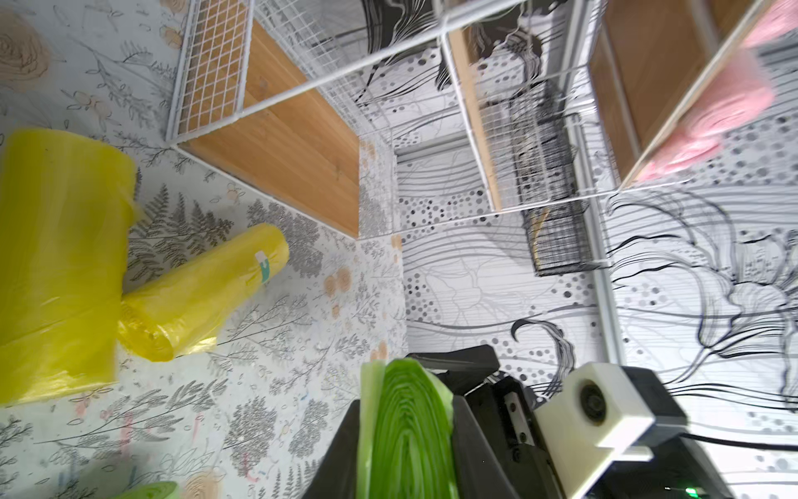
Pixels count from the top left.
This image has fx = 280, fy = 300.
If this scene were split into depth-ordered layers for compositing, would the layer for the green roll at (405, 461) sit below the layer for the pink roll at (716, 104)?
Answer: No
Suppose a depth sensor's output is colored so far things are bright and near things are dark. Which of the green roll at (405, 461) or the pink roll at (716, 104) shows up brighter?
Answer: The pink roll
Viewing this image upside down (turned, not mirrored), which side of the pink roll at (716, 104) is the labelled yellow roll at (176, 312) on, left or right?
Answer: Right
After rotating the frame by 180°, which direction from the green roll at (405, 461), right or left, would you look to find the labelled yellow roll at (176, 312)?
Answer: Right
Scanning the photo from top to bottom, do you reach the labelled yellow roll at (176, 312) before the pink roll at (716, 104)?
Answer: No
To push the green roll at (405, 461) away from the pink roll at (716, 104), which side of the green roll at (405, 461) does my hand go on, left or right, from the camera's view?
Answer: Right
